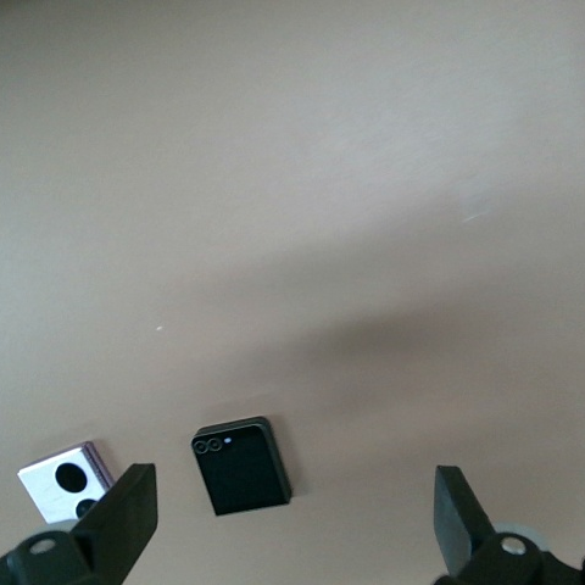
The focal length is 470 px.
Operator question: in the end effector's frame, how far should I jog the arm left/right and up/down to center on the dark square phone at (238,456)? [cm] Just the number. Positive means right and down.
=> [-6.8, 9.9]
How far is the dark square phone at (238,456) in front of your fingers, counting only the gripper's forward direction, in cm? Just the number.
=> 24.2
